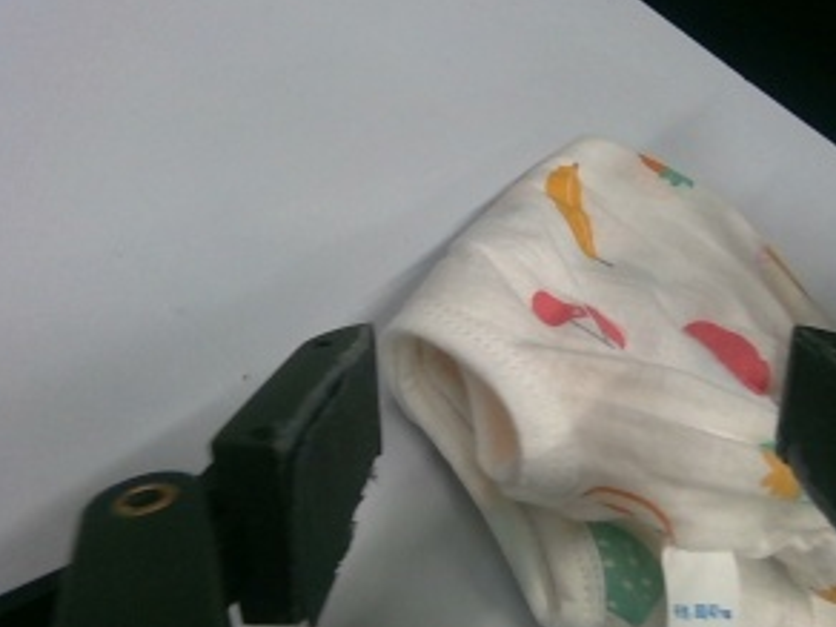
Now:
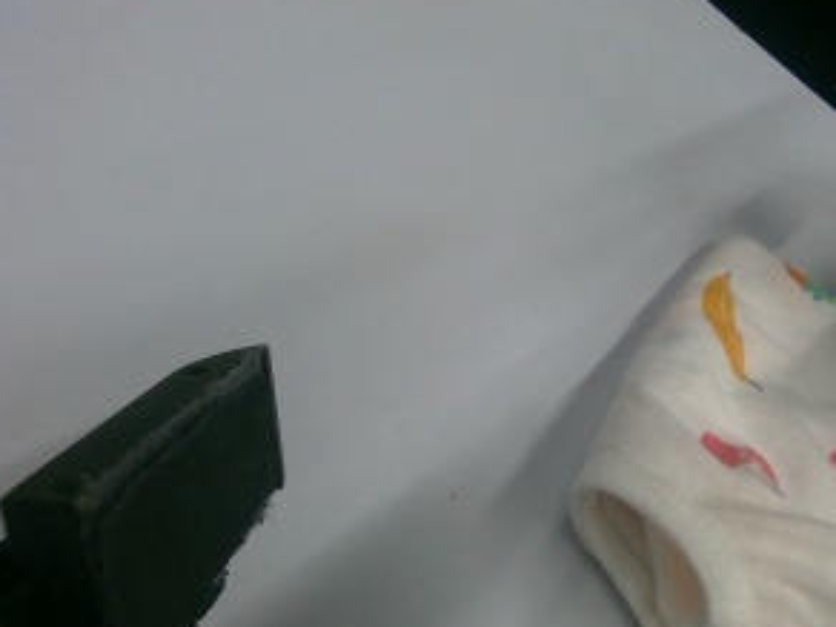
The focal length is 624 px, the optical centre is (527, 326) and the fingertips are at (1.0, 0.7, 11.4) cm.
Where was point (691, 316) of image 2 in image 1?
[532, 194]
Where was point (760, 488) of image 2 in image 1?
[590, 334]
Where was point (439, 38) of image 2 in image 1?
out of view
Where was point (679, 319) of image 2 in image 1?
[519, 195]
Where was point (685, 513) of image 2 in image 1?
[498, 351]
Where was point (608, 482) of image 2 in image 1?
[414, 326]
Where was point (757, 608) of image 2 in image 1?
[576, 444]
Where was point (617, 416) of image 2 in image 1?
[438, 269]
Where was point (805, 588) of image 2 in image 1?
[633, 423]
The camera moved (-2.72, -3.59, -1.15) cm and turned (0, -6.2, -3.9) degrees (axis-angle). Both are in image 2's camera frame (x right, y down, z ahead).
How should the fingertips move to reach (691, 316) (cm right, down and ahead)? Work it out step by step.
In image 1: (532, 194)
Lens distortion: small
Corrected for the turn = (532, 194) rotated by (0, 6.2, 3.9) degrees = (609, 196)
Disparity in y = 196 - 316 = -120 px
Pixels from centre = 196 - 326 = -130 px
Depth = (focal length * move down - pixels from centre * move ahead) / disparity = (624 * (-3.59) - (-130) * (-1.15)) / (-120) = (-2240.16 - 149.5) / (-120) = -2389.66 / (-120) = 19.9 cm
Right of the camera = (x - centre x) * depth / focal length = (691 - 527) * 19.9 / 624 = 5.2 cm
Down from the camera = (y - centre y) * depth / focal length = (316 - 326) * 19.9 / 624 = -0.3 cm
Offset = (right, down, depth) - fingertips = (5.2, -0.3, 19.9) - (1.0, 0.7, 11.4) = (4.2, -1.0, 8.5) cm
Between the fingers? no
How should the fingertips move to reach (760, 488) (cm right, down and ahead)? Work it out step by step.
In image 1: (590, 334)
Lens distortion: small
Corrected for the turn = (590, 334) rotated by (0, 6.2, 3.9) degrees = (658, 341)
Disparity in y = 341 - 488 = -147 px
Pixels from centre = 341 - 326 = 15 px
Depth = (focal length * move down - pixels from centre * move ahead) / disparity = (624 * (-3.59) - 15 * (-1.15)) / (-147) = (-2240.16 - (-17.25)) / (-147) = -2222.91 / (-147) = 15.1 cm
Right of the camera = (x - centre x) * depth / focal length = (760 - 527) * 15.1 / 624 = 5.6 cm
Down from the camera = (y - centre y) * depth / focal length = (488 - 326) * 15.1 / 624 = 3.9 cm
Offset = (right, down, depth) - fingertips = (5.6, 3.9, 15.1) - (1.0, 0.7, 11.4) = (4.6, 3.2, 3.7) cm
Between the fingers? no
